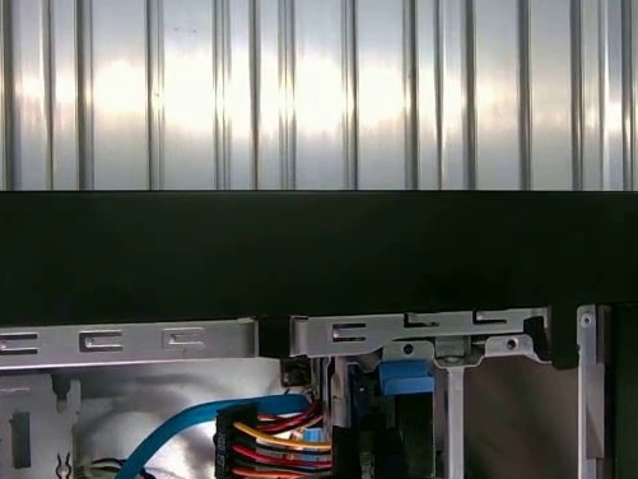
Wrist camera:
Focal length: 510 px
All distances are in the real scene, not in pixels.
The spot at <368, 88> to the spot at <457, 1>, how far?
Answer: roughly 0.086 metres
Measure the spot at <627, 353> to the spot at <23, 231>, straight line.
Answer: roughly 0.181 metres
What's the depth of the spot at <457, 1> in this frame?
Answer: roughly 0.329 metres
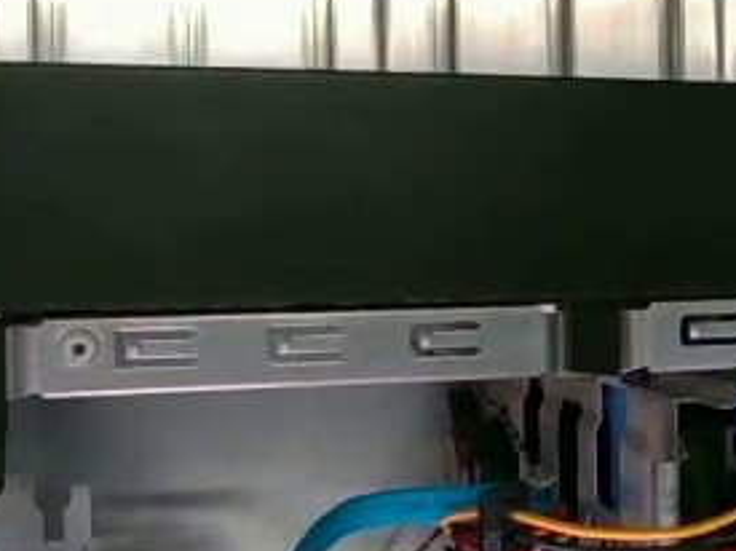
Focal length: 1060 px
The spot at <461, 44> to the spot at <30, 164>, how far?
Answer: roughly 0.213 metres
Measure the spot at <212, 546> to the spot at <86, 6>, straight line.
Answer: roughly 0.168 metres
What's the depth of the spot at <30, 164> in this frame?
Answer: roughly 0.155 metres
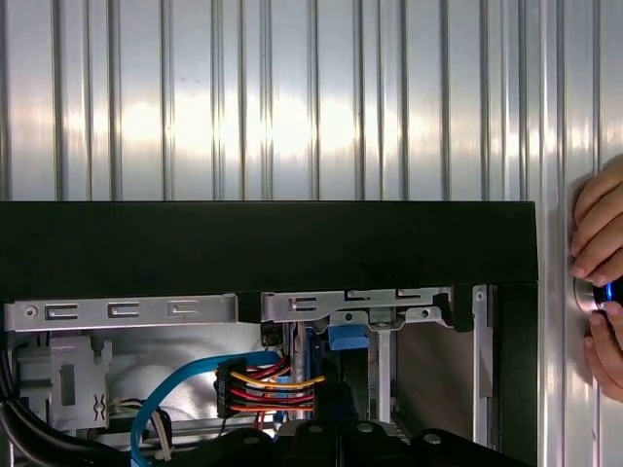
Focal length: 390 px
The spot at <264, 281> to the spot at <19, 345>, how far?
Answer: roughly 0.247 metres
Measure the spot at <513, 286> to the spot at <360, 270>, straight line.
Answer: roughly 0.069 metres
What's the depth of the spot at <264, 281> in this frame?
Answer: roughly 0.150 metres
